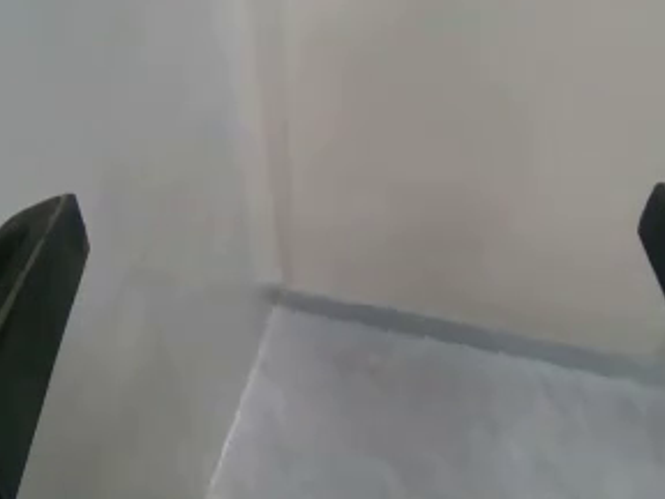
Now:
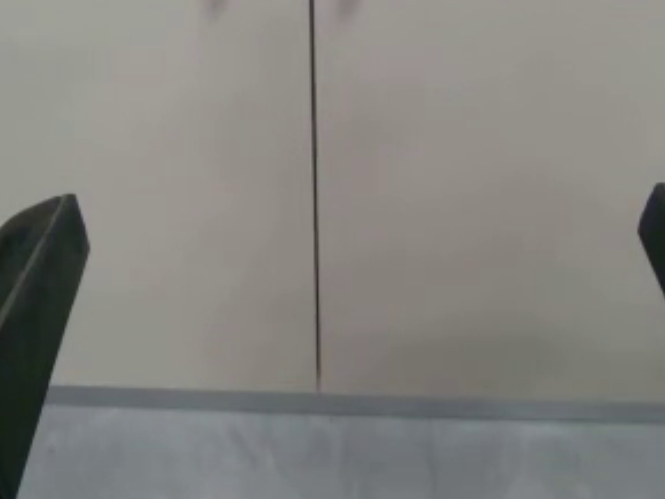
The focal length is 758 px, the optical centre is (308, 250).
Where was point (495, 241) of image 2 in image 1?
out of view
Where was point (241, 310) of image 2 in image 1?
[626, 280]
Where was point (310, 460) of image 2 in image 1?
[617, 419]
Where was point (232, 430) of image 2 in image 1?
[541, 380]
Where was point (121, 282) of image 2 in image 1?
[527, 240]
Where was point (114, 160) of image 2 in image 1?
[584, 136]
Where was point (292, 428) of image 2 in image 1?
[598, 387]
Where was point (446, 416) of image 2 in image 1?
out of view
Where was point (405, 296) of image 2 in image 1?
out of view
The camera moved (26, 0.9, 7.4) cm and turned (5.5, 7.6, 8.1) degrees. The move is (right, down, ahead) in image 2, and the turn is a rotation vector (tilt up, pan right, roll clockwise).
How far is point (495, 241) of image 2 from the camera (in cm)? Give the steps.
In image 1: out of view, so can't triangulate
Estimated depth ≈ 57.7 cm
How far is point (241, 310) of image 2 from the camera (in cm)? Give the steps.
In image 1: (626, 280)
Lens distortion: small
Corrected for the turn = (626, 280) rotated by (-5.5, -7.6, -8.1) degrees = (521, 314)
Disparity in x = 521 − 241 = 280 px
Pixels from centre = 521 − 308 = 213 px
Depth = (focal length × move right − pixels from centre × move ahead) ÷ disparity = (758 × 26 − 213 × 7.4) ÷ 280 = (19708 − 1576.2) ÷ 280 = 18131.8 ÷ 280 = 64.8 cm
